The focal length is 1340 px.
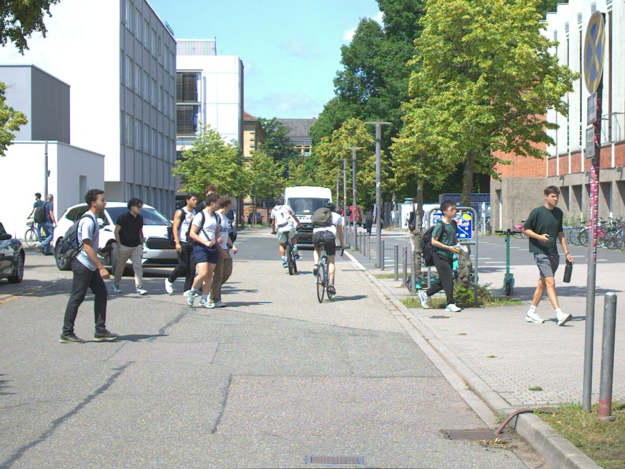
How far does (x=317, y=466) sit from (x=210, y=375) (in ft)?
15.4

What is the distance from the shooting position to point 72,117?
69.9 metres

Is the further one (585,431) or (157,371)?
(157,371)

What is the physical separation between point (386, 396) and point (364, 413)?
838mm

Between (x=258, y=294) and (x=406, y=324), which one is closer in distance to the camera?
(x=406, y=324)

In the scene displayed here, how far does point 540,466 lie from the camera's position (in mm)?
8532

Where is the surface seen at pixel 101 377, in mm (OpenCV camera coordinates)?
(-1985, 1338, 12642)

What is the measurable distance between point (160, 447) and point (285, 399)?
8.27 feet

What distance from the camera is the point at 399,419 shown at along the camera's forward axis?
1044 cm

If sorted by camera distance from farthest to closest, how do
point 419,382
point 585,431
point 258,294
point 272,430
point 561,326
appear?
point 258,294 > point 561,326 > point 419,382 > point 272,430 > point 585,431

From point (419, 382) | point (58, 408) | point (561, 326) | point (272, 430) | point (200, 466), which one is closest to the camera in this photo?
point (200, 466)

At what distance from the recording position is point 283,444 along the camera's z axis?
918 cm

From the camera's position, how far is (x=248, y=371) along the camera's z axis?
1340cm

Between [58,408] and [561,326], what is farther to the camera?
[561,326]

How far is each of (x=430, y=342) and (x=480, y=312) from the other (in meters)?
4.24

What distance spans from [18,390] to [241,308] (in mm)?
9438

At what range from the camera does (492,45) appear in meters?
22.0

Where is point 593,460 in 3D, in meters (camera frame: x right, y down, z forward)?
(1.67, 1.33, 7.94)

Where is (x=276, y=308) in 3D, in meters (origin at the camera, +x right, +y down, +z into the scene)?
(-0.57, 1.16, 21.19)

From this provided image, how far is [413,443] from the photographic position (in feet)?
30.8

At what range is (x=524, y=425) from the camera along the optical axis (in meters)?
9.65

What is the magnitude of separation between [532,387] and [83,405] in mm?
4001

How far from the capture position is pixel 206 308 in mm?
20878
